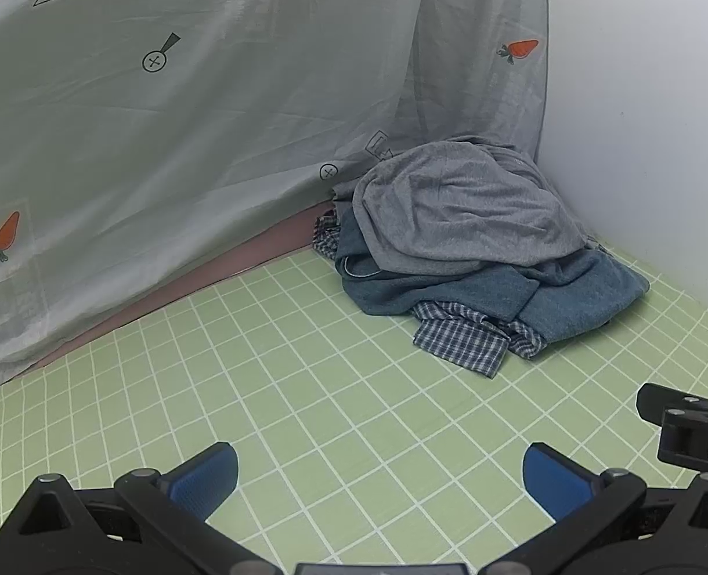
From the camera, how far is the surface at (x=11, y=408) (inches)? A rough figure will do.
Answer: 16 inches.
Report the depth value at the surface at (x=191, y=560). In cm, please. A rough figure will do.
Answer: 6 centimetres.
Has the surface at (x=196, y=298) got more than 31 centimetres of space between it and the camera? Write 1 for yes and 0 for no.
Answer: 1
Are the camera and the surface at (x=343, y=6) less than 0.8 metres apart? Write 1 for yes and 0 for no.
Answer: 1
